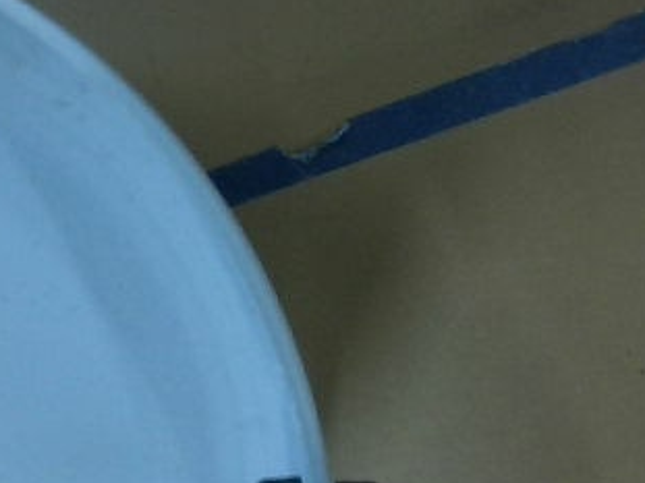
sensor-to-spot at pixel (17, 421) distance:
17.9cm.
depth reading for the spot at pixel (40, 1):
21.3cm.
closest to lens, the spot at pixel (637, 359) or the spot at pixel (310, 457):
The spot at pixel (310, 457).
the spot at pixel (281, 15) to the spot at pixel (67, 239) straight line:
7.6cm.
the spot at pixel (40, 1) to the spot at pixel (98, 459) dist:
10.4cm.
